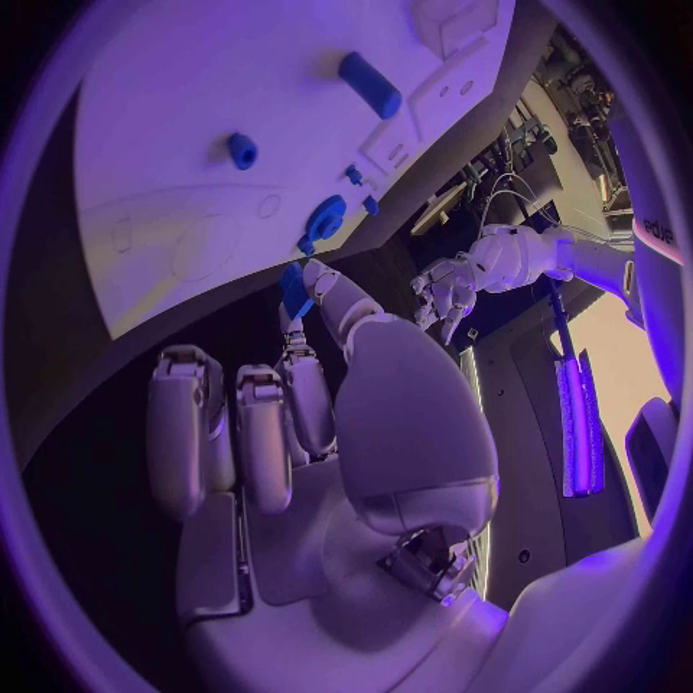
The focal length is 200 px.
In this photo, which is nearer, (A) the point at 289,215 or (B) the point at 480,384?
(A) the point at 289,215

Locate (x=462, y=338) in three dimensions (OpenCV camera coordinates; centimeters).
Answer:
(203.4, -11.8, 289.5)

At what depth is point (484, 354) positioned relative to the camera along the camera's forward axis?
2.459m

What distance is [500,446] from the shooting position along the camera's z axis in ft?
4.238

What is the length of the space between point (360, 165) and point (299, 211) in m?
0.084

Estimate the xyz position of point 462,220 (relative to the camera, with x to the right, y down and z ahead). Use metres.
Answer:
(1.548, -1.302, 2.001)

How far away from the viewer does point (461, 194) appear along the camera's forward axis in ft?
4.368

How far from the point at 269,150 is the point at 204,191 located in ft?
0.149

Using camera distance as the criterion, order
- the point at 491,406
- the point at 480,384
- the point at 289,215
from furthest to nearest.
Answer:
the point at 480,384, the point at 491,406, the point at 289,215

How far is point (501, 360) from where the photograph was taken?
2.071 metres

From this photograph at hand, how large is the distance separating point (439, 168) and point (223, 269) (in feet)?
1.652

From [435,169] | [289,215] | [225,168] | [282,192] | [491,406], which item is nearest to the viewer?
[225,168]

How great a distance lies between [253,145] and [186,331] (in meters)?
0.197

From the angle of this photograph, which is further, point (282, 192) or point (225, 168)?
point (282, 192)

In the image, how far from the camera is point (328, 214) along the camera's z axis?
215 millimetres

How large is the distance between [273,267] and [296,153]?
16.7 cm

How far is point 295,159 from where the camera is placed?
0.114 meters

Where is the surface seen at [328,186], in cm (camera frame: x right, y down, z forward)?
(-1.4, -14.2, 18.7)

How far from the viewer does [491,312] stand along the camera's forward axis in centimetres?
256.9

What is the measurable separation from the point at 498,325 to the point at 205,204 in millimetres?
3654

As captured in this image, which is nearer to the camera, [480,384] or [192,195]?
[192,195]

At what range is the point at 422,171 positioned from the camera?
32.3 centimetres

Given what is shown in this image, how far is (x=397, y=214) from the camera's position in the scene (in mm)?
512
